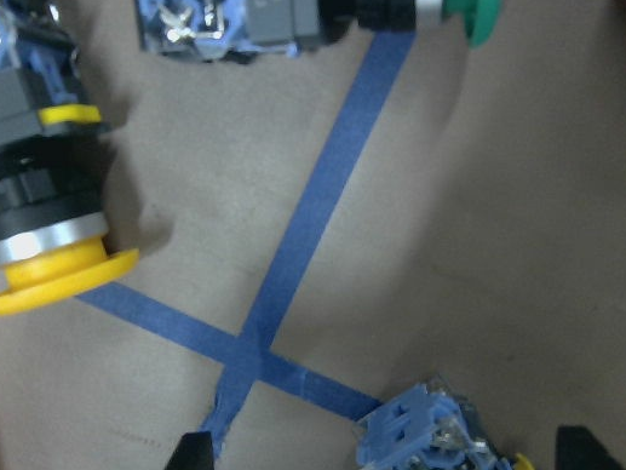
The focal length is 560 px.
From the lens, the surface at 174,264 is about 6 in away.
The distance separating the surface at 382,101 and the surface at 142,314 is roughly 4 in.
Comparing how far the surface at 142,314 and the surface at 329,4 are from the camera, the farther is the surface at 142,314.
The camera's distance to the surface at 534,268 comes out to 6 in.
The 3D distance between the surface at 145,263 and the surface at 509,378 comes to 4 in.
